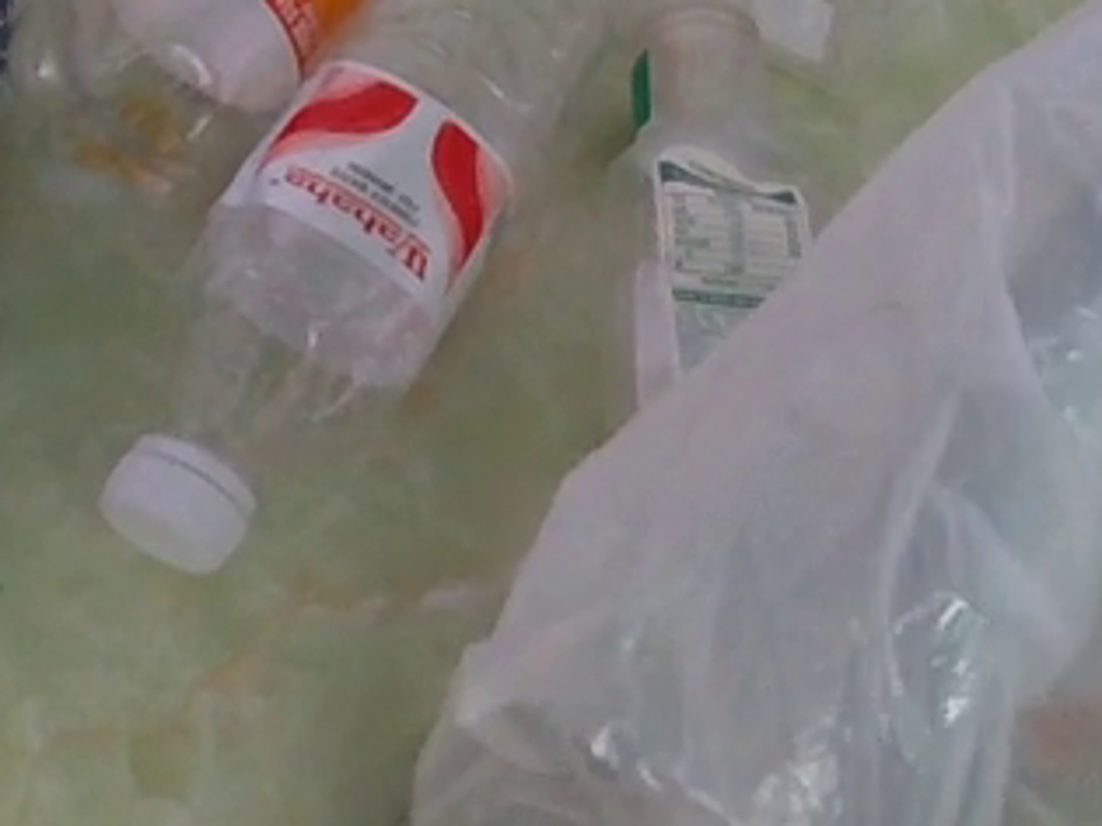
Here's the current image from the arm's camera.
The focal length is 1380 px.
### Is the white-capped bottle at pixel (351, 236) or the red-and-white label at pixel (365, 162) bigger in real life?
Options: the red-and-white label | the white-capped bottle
the white-capped bottle

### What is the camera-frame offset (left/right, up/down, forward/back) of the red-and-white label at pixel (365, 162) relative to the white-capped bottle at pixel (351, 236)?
Right by 0.1 inches, up by 0.7 inches, forward by 0.2 inches.

